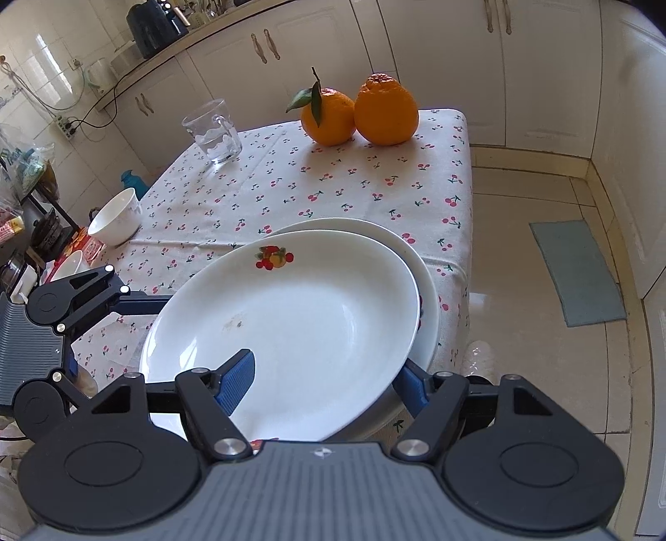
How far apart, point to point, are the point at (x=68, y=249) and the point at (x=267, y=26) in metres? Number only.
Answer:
1.002
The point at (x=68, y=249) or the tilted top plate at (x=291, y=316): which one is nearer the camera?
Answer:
tilted top plate at (x=291, y=316)
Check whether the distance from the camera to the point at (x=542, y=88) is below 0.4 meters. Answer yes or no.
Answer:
no
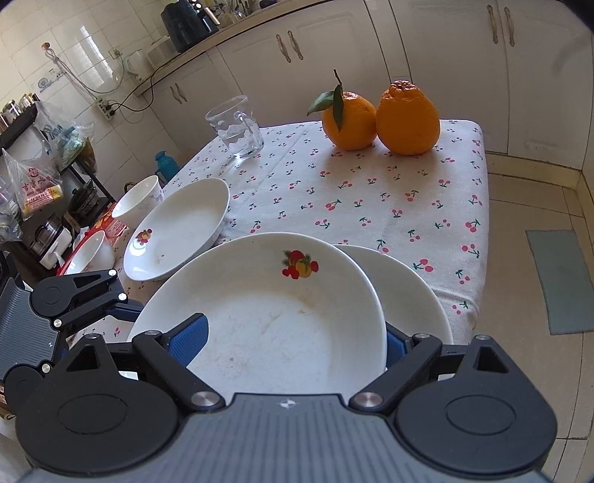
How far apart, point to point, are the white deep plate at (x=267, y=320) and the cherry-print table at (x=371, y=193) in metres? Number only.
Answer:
0.190
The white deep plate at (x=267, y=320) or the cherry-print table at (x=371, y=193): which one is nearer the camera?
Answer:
white deep plate
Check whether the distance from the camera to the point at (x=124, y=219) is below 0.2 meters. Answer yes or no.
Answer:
no
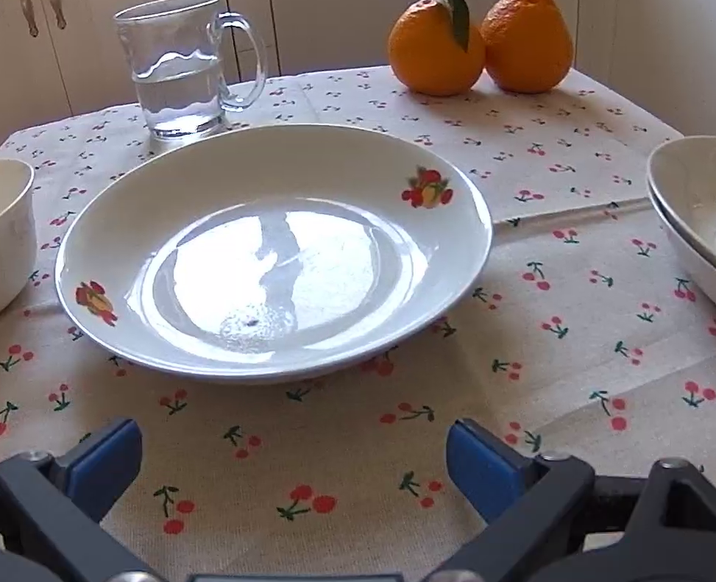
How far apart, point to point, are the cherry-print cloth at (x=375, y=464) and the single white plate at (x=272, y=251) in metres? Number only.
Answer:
0.122
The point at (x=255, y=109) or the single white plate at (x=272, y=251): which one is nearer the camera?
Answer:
single white plate at (x=272, y=251)
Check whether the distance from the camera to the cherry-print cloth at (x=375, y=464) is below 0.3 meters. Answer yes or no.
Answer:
yes
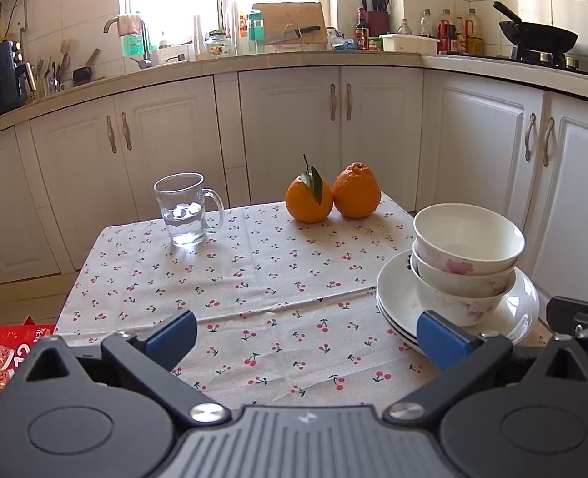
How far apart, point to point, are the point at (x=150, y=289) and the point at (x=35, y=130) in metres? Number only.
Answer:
1.063
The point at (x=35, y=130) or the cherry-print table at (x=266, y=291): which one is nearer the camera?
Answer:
cherry-print table at (x=266, y=291)
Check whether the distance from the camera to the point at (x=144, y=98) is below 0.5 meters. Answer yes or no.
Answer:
no
